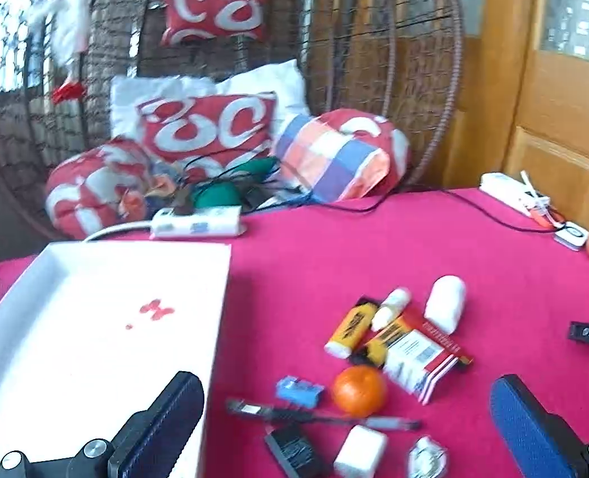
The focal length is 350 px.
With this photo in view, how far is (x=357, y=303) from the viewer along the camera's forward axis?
1.142 feet

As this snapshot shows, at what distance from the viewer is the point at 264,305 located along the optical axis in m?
0.361

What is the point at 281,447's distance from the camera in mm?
201

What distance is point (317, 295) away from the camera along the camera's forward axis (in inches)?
14.84

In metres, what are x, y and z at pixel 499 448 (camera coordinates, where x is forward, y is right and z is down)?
(0.200, 0.158, 0.163)

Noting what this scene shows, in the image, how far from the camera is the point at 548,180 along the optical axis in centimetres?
59.4

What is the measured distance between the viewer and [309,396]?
246 millimetres

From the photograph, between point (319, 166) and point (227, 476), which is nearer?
point (227, 476)

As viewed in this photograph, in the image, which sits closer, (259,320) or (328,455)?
(328,455)

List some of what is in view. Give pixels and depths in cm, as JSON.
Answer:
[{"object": "white tray", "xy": [70, 343], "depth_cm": 28.8}, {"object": "cushions", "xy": [208, 129], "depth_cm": 86.7}, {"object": "pink tablecloth", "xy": [329, 264], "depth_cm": 42.9}]

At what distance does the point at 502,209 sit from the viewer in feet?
2.012

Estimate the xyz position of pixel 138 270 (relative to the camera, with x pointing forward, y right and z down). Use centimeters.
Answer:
(39.0, -19.0, 3.2)

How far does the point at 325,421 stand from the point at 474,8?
0.926 meters

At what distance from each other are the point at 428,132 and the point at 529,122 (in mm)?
242

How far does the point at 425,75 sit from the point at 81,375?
848 millimetres

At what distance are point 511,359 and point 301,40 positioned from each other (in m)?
1.061

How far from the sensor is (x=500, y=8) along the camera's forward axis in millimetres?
567

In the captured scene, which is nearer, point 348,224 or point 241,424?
point 241,424
